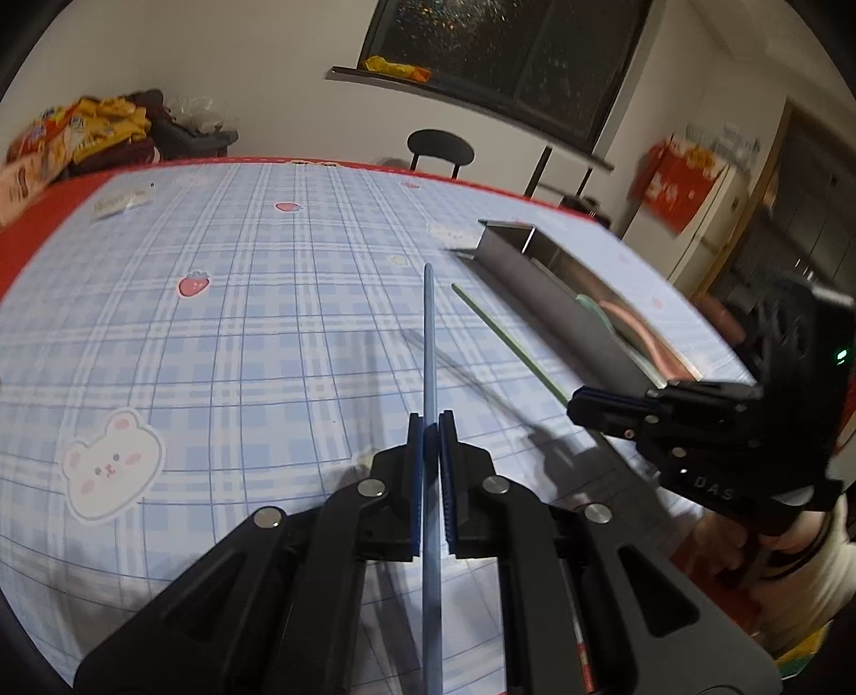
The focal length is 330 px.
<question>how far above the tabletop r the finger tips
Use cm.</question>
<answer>3.3 centimeters</answer>
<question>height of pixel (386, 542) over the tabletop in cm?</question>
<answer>6.5 centimeters</answer>
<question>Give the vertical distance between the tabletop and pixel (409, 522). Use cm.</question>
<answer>6.4 centimeters</answer>
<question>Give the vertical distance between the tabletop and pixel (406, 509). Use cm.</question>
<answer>6.4 centimeters</answer>
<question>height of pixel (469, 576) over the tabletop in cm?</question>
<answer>0.0 centimeters</answer>
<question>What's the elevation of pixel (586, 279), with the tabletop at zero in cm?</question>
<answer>3.1 centimeters</answer>
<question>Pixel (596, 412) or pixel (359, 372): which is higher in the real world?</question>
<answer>pixel (596, 412)</answer>
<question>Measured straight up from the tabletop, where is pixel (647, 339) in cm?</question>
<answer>3.5 centimeters</answer>
